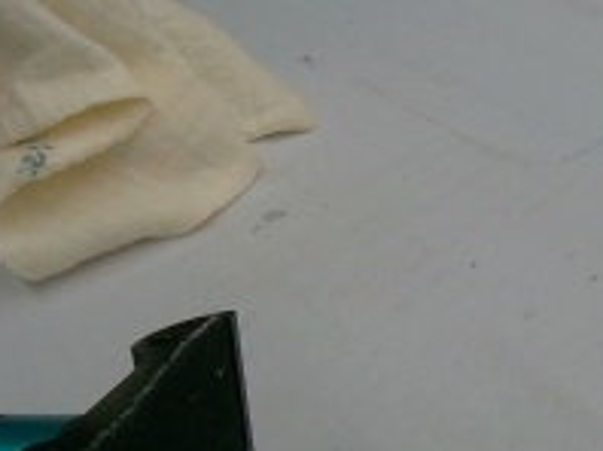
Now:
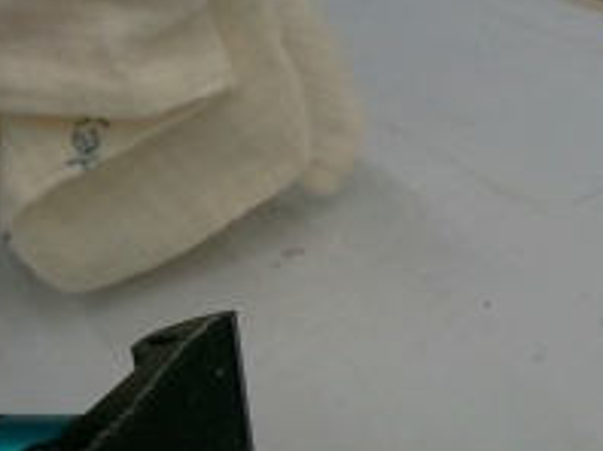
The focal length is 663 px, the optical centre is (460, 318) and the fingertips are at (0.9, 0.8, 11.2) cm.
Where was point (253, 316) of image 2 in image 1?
[235, 279]
